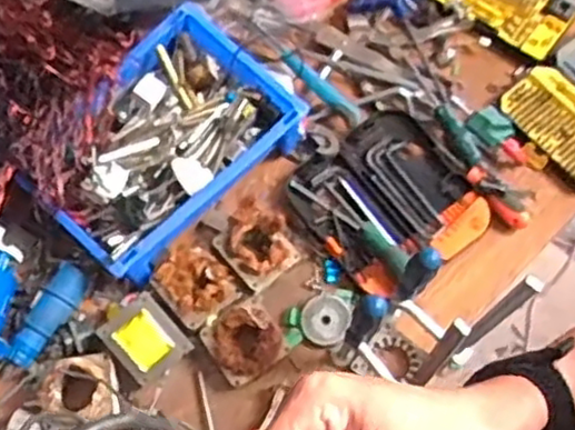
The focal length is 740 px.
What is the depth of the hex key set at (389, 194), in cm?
95.4
